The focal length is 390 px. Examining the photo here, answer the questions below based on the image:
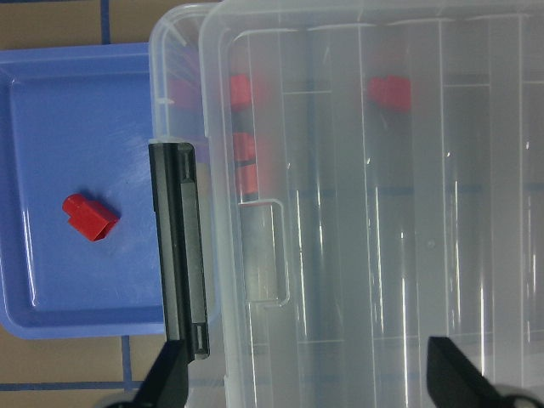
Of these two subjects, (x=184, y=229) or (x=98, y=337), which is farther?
(x=98, y=337)

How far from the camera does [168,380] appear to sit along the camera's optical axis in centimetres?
12.2

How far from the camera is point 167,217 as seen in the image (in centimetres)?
30.0

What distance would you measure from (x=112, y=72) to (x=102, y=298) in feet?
0.890

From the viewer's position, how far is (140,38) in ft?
1.508

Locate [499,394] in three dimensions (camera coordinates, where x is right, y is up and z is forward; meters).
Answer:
(0.064, -0.053, 0.111)

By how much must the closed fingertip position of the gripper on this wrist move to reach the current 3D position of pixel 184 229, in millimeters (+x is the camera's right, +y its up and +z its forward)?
(-82, 39, 145)

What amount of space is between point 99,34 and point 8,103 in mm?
134

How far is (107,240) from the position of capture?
47.9 cm

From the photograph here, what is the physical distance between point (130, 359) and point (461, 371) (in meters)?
0.466

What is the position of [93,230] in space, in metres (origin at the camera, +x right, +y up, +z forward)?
(-0.205, -0.029, 0.447)

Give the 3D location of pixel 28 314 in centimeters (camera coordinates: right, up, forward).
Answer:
(-29.8, -13.2, 47.7)

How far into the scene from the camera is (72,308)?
1.595 ft

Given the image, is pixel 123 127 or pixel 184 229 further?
pixel 123 127

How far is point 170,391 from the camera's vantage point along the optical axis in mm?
124

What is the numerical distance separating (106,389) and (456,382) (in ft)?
1.629

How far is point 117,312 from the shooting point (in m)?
0.483

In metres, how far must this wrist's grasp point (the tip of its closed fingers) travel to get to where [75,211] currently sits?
0.376

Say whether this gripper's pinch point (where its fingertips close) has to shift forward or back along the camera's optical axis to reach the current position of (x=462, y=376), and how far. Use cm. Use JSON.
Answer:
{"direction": "back", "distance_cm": 4.3}

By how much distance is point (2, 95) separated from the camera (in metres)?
0.455

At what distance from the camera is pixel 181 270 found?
30.6cm

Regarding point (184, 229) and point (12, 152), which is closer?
point (184, 229)

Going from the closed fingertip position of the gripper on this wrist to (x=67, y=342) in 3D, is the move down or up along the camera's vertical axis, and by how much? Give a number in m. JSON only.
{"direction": "down", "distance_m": 0.114}

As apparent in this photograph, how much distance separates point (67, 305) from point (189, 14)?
1.249ft

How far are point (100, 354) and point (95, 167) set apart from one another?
23.4 cm
